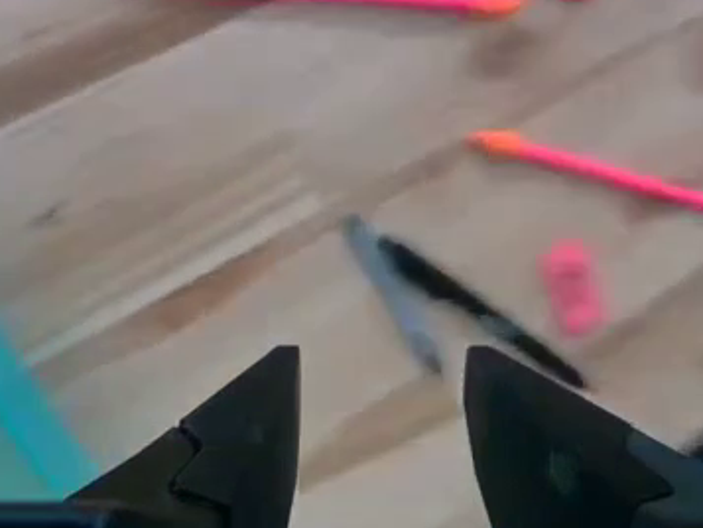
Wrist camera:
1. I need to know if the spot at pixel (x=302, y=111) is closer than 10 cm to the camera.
No
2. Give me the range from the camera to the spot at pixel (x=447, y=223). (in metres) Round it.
The camera is 0.31 m from the spot at pixel (x=447, y=223).
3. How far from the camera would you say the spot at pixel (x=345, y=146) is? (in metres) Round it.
Looks like 0.29 m.
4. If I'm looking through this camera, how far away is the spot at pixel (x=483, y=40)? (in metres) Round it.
Roughly 0.30 m from the viewpoint.
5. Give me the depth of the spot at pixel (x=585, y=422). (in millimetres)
Its depth is about 78 mm.
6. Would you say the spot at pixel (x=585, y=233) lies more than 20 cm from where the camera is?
Yes
